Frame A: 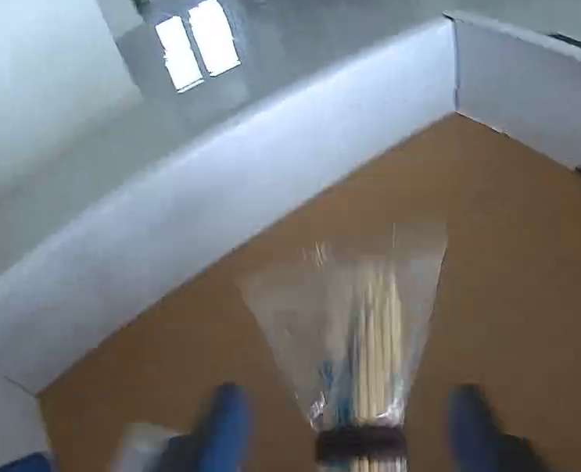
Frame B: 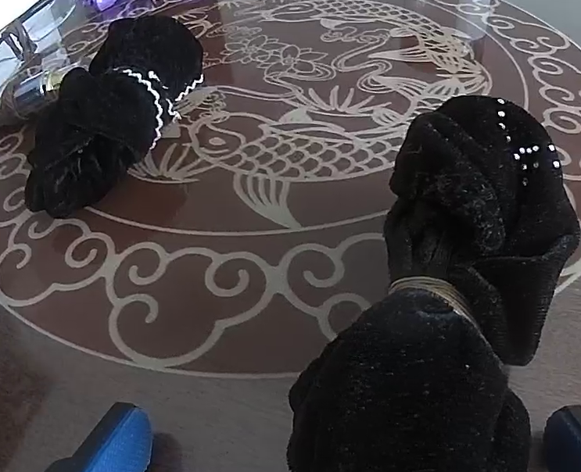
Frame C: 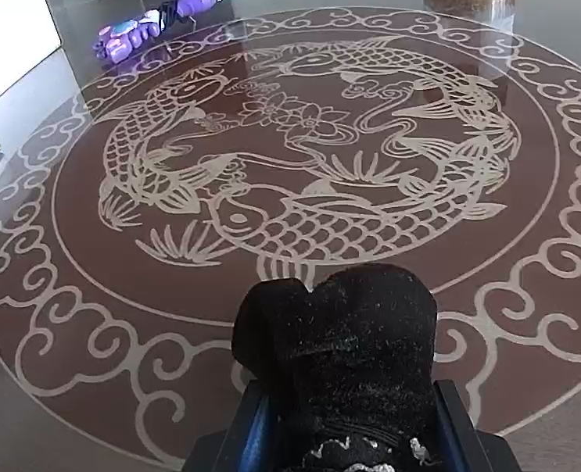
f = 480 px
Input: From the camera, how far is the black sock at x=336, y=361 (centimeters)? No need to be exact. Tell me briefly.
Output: Approximately 10cm.
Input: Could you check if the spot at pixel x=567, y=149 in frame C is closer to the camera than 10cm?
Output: No
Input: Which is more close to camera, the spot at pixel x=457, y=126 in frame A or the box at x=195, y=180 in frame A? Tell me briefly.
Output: The box at x=195, y=180 in frame A, it seems.
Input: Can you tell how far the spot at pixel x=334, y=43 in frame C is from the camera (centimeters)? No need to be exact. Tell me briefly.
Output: About 30cm.
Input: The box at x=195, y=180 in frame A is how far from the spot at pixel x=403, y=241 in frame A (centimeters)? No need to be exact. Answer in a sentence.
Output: I get 15cm.
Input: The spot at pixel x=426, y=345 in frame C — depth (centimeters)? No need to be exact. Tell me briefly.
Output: About 10cm from the camera.
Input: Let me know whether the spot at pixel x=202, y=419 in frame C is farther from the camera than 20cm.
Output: No
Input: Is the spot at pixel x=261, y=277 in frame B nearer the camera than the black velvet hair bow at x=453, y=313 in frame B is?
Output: No
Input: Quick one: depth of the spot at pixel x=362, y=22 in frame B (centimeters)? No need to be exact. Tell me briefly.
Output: Maybe 26cm.
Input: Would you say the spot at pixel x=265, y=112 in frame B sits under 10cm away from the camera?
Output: No
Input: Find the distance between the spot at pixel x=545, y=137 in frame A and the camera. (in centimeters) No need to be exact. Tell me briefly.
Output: Looks like 35cm.
